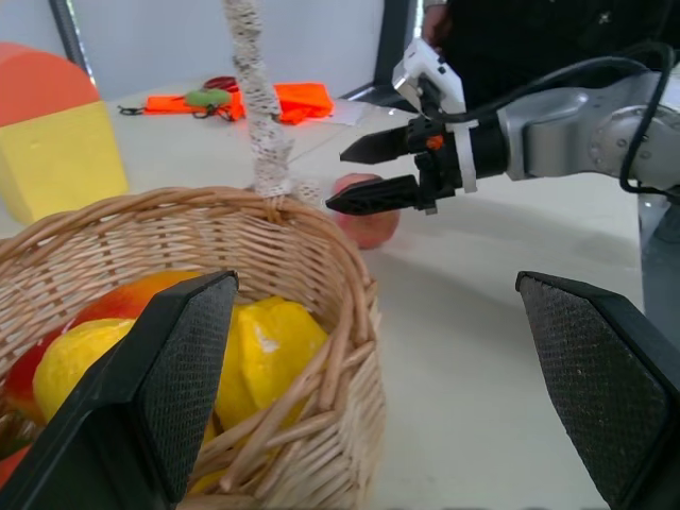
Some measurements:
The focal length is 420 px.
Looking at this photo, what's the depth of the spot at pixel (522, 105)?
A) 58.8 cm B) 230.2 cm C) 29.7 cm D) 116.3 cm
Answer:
C
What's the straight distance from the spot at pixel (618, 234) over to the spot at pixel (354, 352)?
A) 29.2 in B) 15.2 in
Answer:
B
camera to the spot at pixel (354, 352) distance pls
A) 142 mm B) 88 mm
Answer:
A
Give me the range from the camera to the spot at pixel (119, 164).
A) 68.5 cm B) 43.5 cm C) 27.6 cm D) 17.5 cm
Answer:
B
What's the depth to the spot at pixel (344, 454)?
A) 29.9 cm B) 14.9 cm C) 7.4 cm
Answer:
B
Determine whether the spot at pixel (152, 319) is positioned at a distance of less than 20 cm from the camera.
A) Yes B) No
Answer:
A
